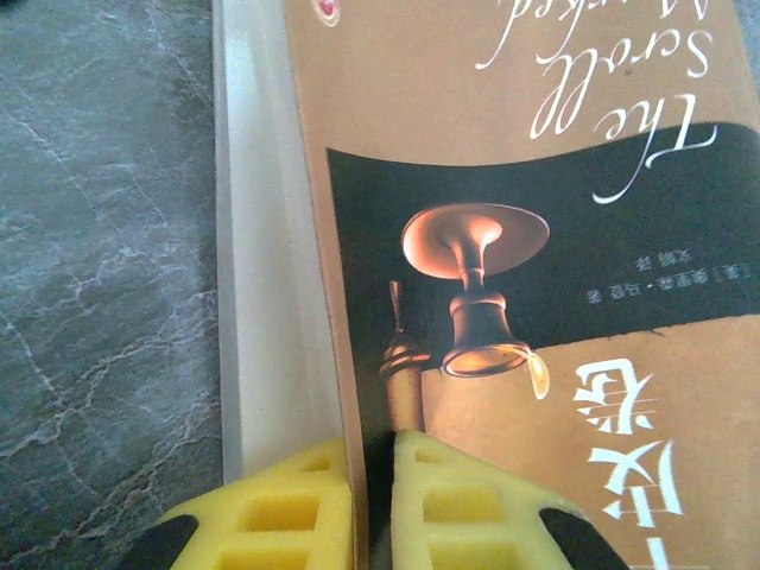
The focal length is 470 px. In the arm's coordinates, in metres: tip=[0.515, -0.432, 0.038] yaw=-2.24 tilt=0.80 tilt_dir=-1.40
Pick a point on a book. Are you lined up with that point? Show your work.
Book: pixel (534, 171)
Spot straight below the gripper: (380, 459)
Error right in the picture ≈ 0.046 m
Error up in the picture ≈ 0.067 m
Picture right, in the arm's axes = (cos(yaw), sin(yaw)) = (cos(-2.24), sin(-2.24)) = (-0.620, -0.784)
Picture up, in the arm's axes = (-sin(yaw), cos(yaw)) = (0.784, -0.620)
Move = error right × picture right + error up × picture up = 0.046 × (-0.620, -0.784) + 0.067 × (0.784, -0.620) = (0.024, -0.078) m
Goal = tip + move = (0.515, -0.432) + (0.024, -0.078) = (0.539, -0.510) m
Length of the move = √(0.024² + (-0.078)²) = 0.082 m
Lined up (within 0.02 m)? 0.082 ≥ 0.02, so no
